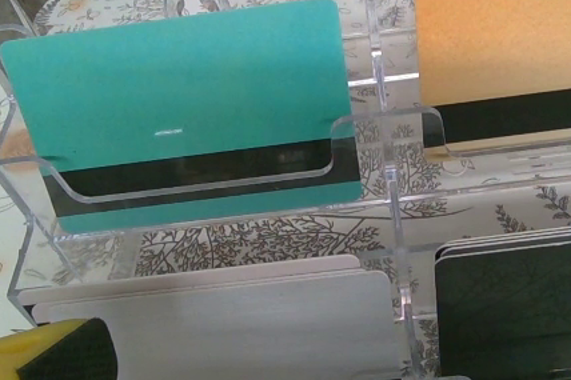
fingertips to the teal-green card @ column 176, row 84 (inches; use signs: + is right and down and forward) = [-2, -1, +2]
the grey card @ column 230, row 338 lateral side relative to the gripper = left
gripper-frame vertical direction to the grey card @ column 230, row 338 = down
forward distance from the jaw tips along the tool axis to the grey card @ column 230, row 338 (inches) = 1
